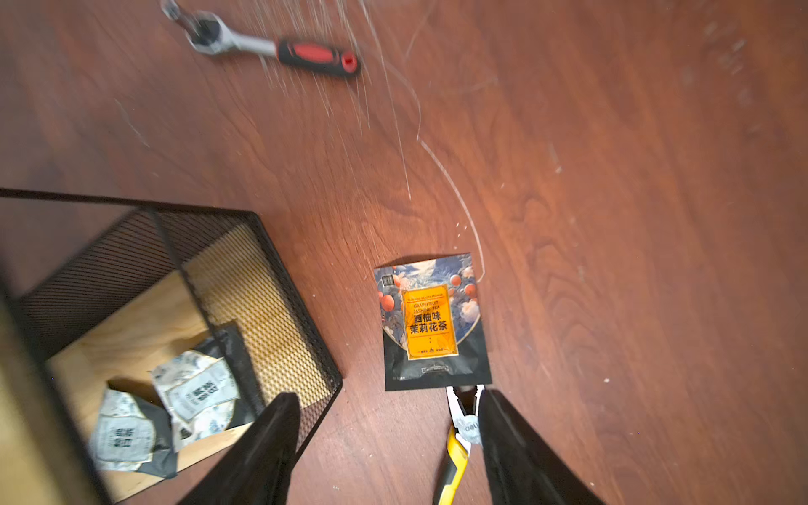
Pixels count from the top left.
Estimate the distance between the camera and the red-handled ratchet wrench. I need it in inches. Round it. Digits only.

9

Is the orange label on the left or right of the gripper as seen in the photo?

right

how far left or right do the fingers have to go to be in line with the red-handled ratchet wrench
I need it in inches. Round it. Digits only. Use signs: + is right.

-4

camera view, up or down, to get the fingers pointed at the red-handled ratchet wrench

up

